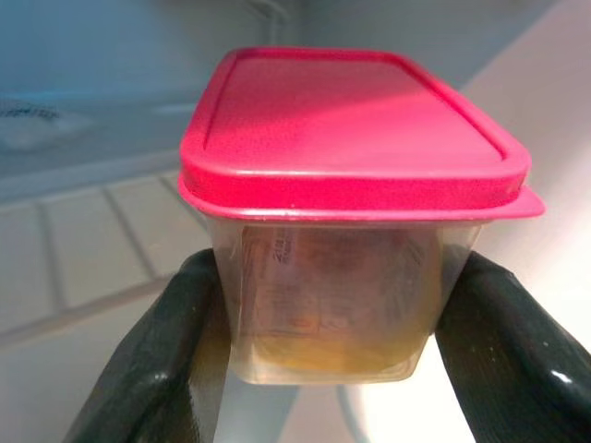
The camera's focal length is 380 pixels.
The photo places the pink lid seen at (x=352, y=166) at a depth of 2.4 in.
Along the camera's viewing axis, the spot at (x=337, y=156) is 2.6 in out.
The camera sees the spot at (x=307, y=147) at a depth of 2.7 in.
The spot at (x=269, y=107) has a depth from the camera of 3.4 in.
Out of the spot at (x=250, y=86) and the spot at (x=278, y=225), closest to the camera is the spot at (x=278, y=225).
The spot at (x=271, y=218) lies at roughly 2.4 in from the camera.
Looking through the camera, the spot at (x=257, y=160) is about 2.5 in away.
